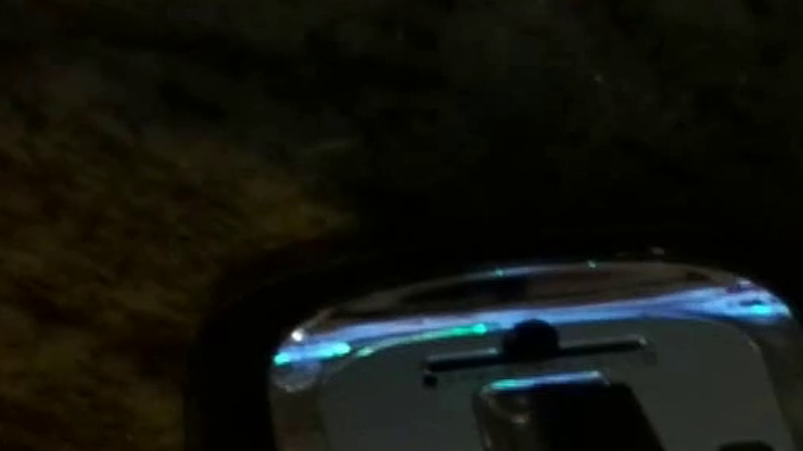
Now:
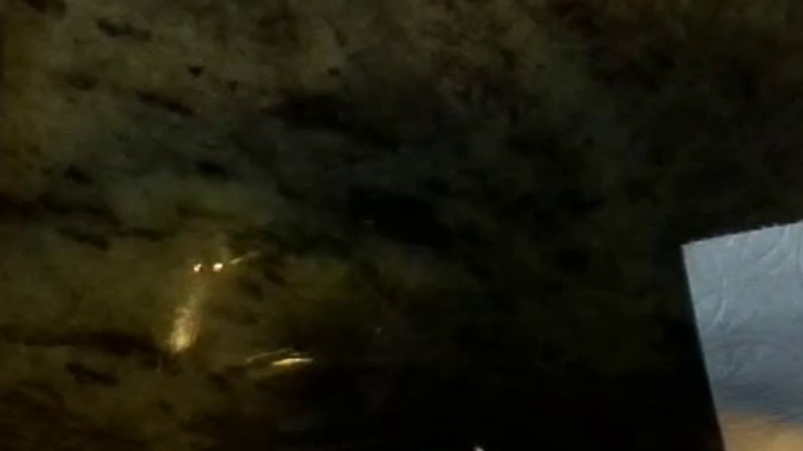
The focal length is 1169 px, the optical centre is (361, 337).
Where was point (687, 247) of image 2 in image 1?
out of view
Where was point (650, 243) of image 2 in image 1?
out of view
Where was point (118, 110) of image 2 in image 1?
out of view
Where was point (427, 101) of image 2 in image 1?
out of view
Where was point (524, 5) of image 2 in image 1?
out of view
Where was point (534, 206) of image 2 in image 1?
out of view
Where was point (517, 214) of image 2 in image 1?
out of view
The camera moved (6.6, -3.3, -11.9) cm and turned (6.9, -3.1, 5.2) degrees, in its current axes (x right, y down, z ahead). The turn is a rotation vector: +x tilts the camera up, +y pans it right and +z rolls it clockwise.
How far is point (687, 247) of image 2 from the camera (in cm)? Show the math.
Same point in image 1: out of view, so can't triangulate
Estimated depth ≈ 41.4 cm
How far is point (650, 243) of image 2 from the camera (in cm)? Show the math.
Same point in image 1: out of view, so can't triangulate
Estimated depth ≈ 41.2 cm
